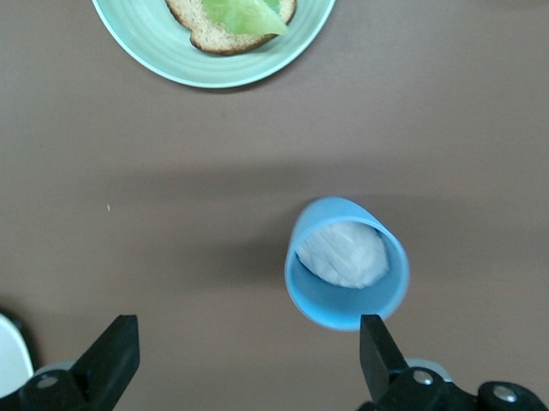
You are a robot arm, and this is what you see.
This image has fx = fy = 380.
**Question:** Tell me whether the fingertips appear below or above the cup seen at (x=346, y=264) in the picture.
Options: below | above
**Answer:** below

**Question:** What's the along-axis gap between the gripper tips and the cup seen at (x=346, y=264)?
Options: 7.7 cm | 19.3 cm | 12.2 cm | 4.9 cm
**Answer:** 12.2 cm

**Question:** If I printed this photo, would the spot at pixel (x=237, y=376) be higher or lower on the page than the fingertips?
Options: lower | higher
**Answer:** lower

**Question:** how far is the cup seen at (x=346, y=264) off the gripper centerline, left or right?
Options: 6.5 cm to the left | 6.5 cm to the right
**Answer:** 6.5 cm to the right

